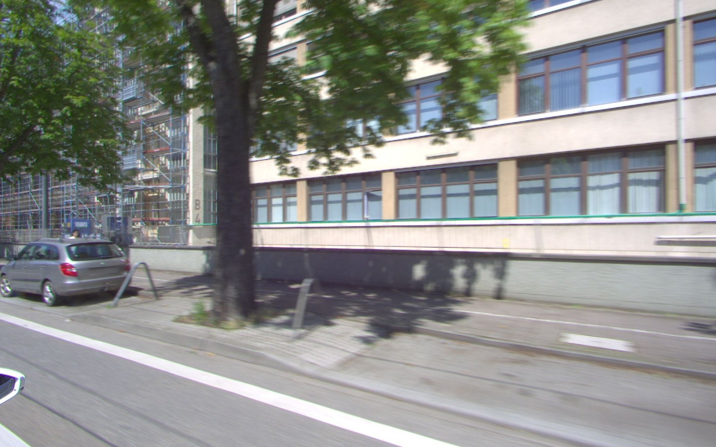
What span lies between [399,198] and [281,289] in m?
11.3

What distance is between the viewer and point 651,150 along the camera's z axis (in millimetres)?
14237

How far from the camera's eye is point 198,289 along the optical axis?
9743mm

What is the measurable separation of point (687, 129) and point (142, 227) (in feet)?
89.0

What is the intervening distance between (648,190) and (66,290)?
18.7 meters

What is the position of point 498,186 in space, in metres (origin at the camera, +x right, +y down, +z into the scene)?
(6.27, -1.59, 16.85)

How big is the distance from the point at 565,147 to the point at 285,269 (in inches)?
476

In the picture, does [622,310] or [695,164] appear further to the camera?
[695,164]

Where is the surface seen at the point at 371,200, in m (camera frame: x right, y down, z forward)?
(0.77, -1.20, 20.67)

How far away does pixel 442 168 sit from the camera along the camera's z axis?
59.6 feet

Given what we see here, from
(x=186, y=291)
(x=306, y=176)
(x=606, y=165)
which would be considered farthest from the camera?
(x=306, y=176)

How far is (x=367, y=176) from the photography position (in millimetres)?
20470

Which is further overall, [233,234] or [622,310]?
[622,310]

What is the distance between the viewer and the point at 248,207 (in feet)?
20.7

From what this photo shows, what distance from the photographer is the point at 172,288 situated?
995 cm

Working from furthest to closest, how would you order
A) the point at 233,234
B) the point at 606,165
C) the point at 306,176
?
the point at 306,176 → the point at 606,165 → the point at 233,234

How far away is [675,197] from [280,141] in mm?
13879

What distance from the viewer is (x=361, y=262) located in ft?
31.9

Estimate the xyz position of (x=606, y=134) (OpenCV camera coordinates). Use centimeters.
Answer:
(957, -328, 1455)

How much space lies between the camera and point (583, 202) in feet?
49.6

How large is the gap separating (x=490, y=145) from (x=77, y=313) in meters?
15.6

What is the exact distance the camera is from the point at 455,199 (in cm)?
1819

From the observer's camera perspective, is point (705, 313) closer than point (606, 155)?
Yes
